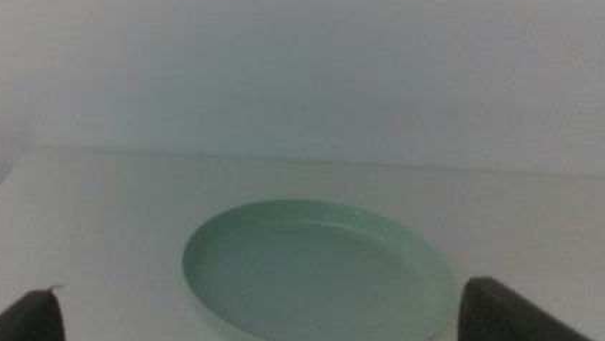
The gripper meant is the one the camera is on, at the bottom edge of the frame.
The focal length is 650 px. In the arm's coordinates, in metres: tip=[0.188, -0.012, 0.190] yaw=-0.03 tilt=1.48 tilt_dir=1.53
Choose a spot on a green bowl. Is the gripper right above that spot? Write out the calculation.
Green bowl: at (320, 283)
Going straight down, the gripper lands: below the image
Error right in the image ≈ 0.072 m
Error up in the image ≈ 0.286 m
Image right, in the arm's axes = (cos(yaw), sin(yaw)) = (cos(-0.03), sin(-0.03)) = (1.000, -0.030)
Image up, in the arm's axes = (-sin(yaw), cos(yaw)) = (0.030, 1.000)
Move = error right × image right + error up × image up = 0.072 × (1.000, -0.030) + 0.286 × (0.030, 1.000) = (0.081, 0.284) m
Goal = tip + move = (0.188, -0.012) + (0.081, 0.284) = (0.269, 0.272) m
Distance to move = √(0.081² + 0.284²) = 0.295 m
Lined up (within 0.02 m)? 0.295 ≥ 0.02, so no
